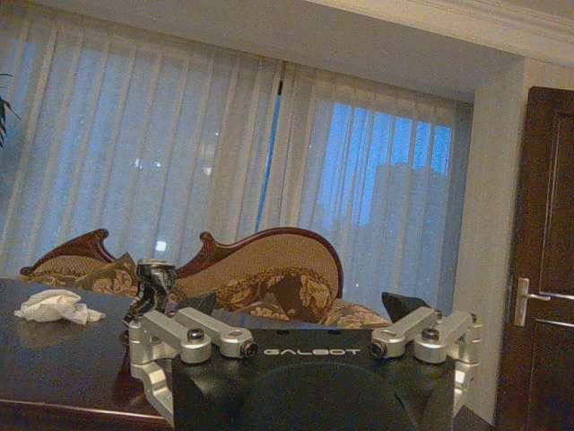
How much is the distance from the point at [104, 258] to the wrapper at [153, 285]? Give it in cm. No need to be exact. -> 162 cm
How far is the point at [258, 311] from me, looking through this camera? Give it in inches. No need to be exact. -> 63 in
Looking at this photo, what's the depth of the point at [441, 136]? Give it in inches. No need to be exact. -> 115 in
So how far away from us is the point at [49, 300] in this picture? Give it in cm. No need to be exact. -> 48 cm
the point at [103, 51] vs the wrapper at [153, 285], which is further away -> the point at [103, 51]
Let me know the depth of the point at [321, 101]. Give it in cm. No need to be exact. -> 283 cm
